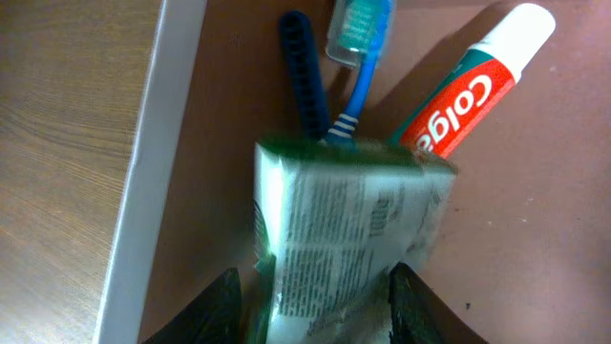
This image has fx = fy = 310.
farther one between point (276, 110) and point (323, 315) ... point (276, 110)
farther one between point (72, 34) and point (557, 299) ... point (72, 34)
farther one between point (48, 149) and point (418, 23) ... point (48, 149)
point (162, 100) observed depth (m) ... 0.09
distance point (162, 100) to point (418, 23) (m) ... 0.12
